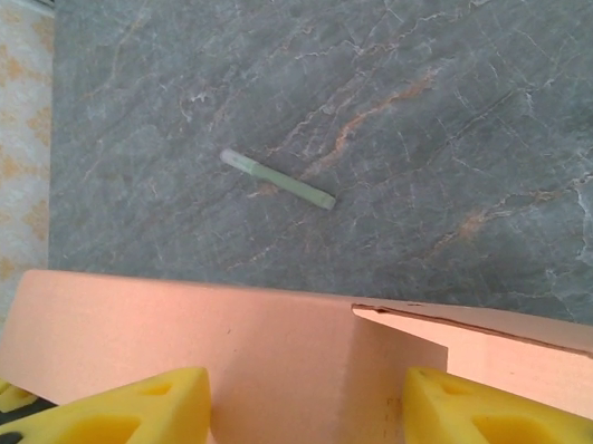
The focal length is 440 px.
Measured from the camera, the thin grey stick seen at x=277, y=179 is 35.0 cm away.
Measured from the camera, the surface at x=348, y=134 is 32.4 cm away.
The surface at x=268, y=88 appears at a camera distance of 37.0 cm.
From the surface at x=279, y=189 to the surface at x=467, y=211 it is 15.1 cm.
